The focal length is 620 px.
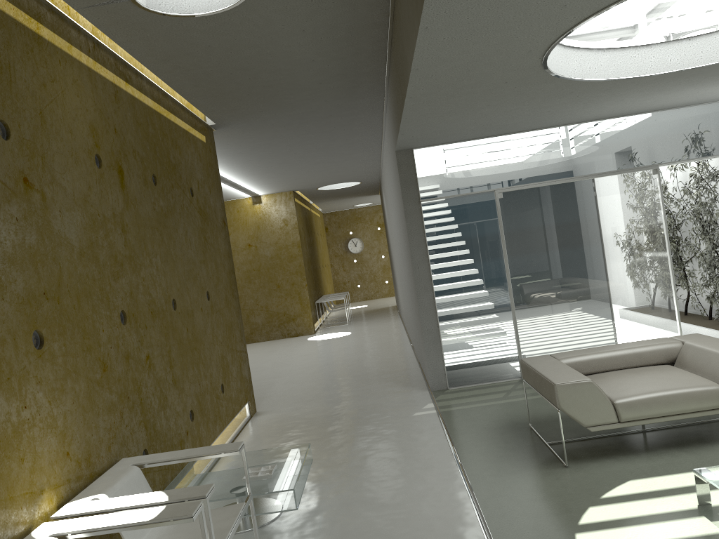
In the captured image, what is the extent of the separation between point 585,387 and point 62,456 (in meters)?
3.16

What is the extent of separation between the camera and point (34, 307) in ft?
9.72

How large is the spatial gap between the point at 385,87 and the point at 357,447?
358 cm

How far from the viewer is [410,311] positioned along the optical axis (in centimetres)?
928

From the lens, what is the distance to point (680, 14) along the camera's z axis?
4.43 metres

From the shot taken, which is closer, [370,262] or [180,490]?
[180,490]

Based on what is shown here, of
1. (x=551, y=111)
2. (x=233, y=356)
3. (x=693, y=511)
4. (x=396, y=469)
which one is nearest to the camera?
(x=693, y=511)

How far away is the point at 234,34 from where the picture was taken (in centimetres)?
441

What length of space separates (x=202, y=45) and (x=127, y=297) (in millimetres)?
1910

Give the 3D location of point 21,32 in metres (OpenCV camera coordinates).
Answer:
(-1.75, -1.23, 3.22)

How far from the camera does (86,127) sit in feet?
12.5

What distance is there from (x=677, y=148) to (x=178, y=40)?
534cm

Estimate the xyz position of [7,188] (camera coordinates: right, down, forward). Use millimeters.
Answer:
(-1632, -376, 2885)

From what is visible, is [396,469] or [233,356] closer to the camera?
[396,469]

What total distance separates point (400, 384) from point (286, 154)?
404 cm

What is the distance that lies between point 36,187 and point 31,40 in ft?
2.72

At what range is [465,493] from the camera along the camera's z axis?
401 cm

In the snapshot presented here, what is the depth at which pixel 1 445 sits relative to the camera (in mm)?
2563

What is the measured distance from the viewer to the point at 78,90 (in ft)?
12.5

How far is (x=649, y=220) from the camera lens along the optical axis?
6795 millimetres

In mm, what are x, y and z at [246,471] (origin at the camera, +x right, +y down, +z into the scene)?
(-639, 1145, 3532)

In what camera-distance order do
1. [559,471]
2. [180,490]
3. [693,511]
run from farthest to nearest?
[559,471] → [693,511] → [180,490]

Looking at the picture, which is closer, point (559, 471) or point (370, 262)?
point (559, 471)
